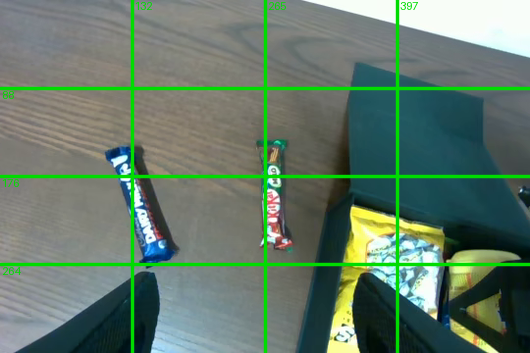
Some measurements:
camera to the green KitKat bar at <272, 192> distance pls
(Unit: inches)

14.4

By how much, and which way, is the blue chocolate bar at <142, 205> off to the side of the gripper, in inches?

left by 4.8

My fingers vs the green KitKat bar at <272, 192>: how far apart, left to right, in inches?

right by 0.8

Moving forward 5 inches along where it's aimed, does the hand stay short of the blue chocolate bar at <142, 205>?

yes

